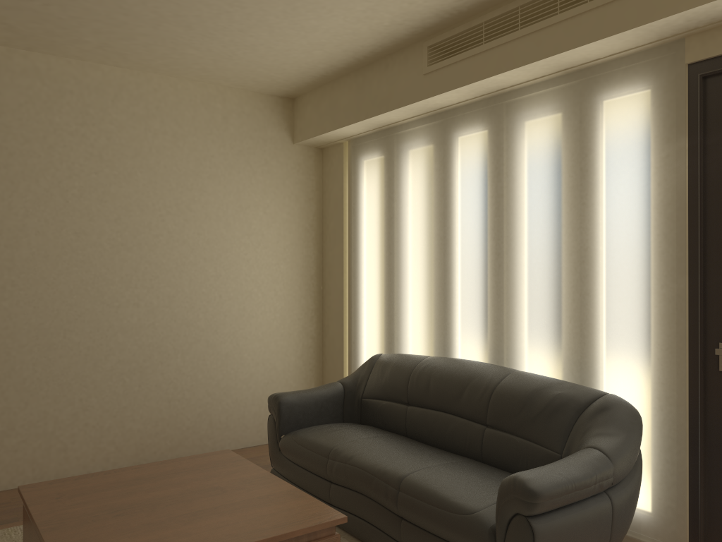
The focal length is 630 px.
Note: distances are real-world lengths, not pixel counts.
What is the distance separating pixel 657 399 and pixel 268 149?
3630 mm

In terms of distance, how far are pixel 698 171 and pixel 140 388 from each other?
3.97 m

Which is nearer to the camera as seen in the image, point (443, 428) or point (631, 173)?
point (631, 173)

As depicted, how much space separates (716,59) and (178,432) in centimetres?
432

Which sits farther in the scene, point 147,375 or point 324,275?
point 324,275

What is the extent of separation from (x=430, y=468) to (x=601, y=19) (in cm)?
238

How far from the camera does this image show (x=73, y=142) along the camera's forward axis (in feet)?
14.7

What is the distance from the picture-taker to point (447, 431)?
12.0ft

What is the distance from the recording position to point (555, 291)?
3592mm

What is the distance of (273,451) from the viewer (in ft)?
13.8

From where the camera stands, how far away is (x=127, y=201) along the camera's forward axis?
4.70 meters

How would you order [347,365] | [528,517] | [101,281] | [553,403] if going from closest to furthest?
[528,517] < [553,403] < [101,281] < [347,365]

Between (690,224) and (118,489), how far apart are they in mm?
2950

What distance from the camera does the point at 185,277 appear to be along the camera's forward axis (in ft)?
16.3

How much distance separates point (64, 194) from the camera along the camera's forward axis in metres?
4.45

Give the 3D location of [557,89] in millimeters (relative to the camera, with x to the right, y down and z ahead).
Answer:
(1125, -1036, 3582)

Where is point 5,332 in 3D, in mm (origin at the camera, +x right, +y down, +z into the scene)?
(-2406, 418, 4238)

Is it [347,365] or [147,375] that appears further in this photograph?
[347,365]

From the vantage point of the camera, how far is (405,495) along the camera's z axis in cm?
307

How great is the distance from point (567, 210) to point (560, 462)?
1458 millimetres

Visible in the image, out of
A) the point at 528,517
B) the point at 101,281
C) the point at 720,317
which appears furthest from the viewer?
the point at 101,281

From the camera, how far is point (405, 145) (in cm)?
470

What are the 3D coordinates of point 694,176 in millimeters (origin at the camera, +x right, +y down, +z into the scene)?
(1583, -447, 2970)
